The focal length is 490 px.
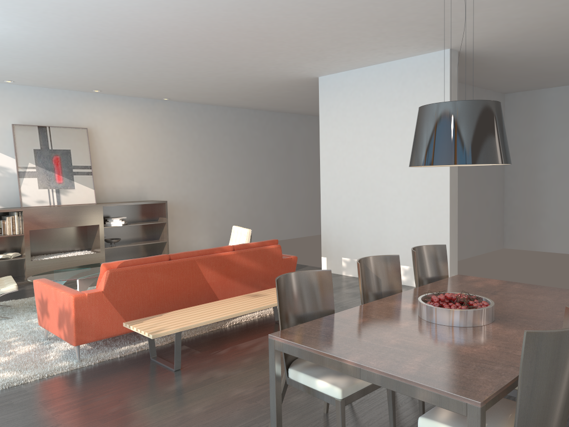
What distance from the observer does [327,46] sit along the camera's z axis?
607cm

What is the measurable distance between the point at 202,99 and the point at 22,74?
3.47m

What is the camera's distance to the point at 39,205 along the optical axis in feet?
26.1

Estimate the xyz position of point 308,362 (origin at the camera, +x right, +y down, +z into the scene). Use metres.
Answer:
(0.14, 0.89, 2.87)

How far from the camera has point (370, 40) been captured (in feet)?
19.1

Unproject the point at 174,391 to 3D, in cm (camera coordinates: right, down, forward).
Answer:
(-81, 134, 362)

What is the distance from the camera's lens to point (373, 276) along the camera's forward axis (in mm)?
3587

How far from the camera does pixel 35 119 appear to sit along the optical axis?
324 inches

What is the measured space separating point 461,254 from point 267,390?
20.5 feet

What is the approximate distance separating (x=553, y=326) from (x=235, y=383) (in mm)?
2226

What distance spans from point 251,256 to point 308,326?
2.53 metres

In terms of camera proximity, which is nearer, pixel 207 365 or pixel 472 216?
pixel 207 365

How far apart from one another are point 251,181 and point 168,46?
5797 mm

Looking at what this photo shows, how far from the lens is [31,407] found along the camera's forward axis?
3409mm

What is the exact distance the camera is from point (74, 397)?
3564 mm

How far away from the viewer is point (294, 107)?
11205 mm

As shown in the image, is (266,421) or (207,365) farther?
(207,365)

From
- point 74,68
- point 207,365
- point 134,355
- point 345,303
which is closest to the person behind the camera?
point 207,365

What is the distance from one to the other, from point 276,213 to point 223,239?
1711 millimetres

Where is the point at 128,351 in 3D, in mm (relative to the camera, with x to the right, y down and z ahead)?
(-1399, 1273, 4422)

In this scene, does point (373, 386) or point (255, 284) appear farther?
point (255, 284)

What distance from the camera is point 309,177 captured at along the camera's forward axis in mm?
12879

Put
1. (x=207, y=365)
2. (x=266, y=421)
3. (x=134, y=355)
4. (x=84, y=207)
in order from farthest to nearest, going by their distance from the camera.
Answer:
(x=84, y=207)
(x=134, y=355)
(x=207, y=365)
(x=266, y=421)
